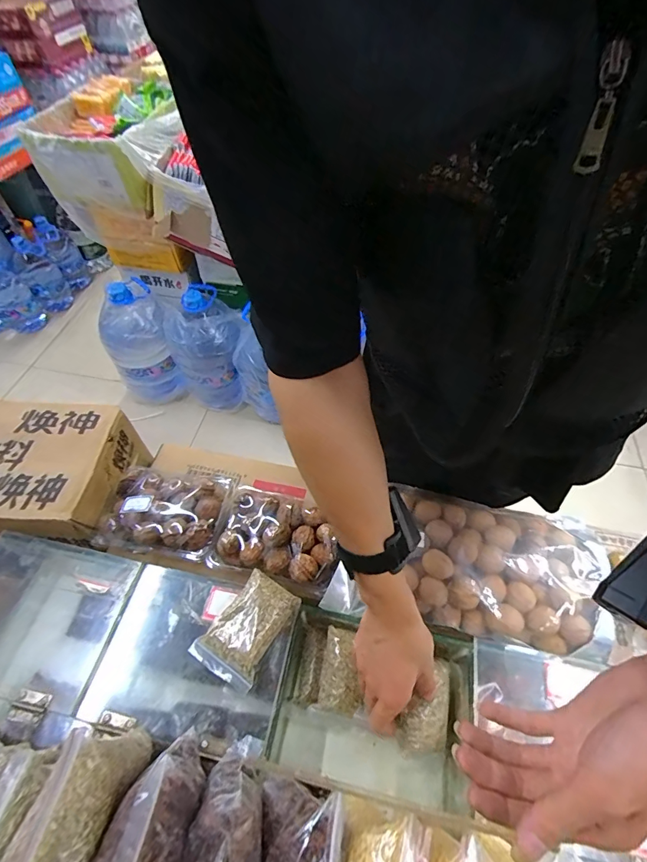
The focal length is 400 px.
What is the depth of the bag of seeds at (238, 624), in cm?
44.5
